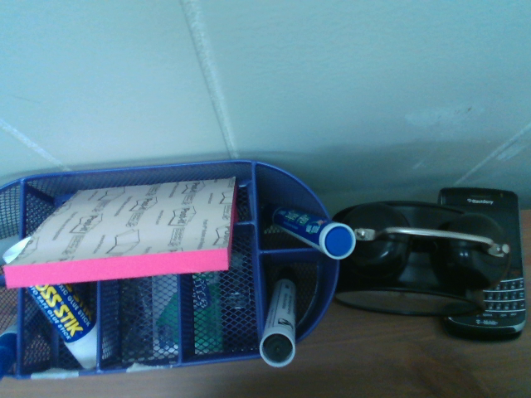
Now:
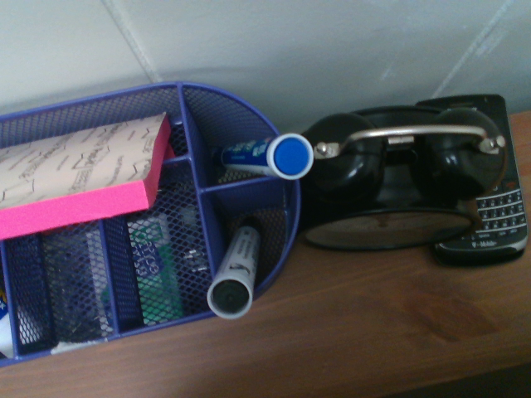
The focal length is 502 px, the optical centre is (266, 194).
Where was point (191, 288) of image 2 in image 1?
[231, 325]
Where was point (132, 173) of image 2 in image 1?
[216, 238]
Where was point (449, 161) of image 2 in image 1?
[462, 255]
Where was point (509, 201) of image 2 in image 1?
[513, 287]
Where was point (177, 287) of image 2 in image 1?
[220, 322]
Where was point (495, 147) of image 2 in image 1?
[501, 252]
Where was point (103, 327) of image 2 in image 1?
[156, 348]
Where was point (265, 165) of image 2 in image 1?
[317, 244]
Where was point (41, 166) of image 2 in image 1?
[142, 217]
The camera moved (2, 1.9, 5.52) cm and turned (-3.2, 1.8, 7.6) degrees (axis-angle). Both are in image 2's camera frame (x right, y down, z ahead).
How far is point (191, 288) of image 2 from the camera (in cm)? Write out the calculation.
Match in image 1: (231, 325)
Lens distortion: small
Without the rotation = (231, 325) rotated by (3.2, -1.8, -7.6) degrees = (231, 300)
Shift in x = 231 - 191 = 40 px
Pixels from centre = 231 - 266 = -35 px
Depth = (focal length × move right - pixels from centre × move ahead) / shift = (502 × 2 - (-35) × 5.52) / 40 = (1004 - (-193.2)) / 40 = 1197.2 / 40 = 29.9 cm
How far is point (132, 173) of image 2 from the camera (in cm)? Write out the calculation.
Match in image 1: (216, 238)
Lens distortion: small
Without the rotation = (216, 238) rotated by (3.2, -1.8, -7.6) degrees = (205, 217)
Shift in x = 205 - 132 = 73 px
Pixels from centre = 205 - 266 = -61 px
Depth = (focal length × move right - pixels from centre × move ahead) / shift = (502 × 2 - (-61) × 5.52) / 73 = (1004 - (-336.72)) / 73 = 1340.72 / 73 = 18.4 cm
